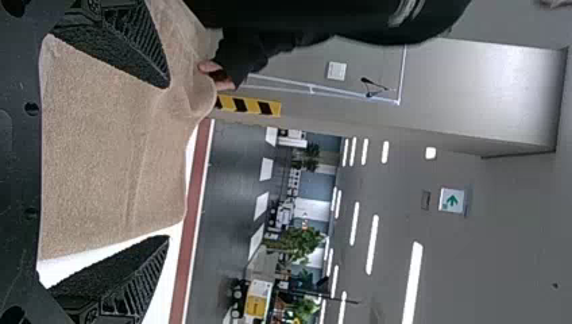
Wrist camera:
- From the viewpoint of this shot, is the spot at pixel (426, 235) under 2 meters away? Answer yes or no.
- No.
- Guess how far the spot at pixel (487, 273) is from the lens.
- 2.48 meters.
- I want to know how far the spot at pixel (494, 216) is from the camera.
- 2.50 meters.
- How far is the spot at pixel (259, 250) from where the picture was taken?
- 8.18 meters.
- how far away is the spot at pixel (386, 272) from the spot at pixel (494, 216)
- 3.08 meters.
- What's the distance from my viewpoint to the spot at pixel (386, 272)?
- 5.19 meters.
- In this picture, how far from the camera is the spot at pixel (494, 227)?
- 2.48 meters.
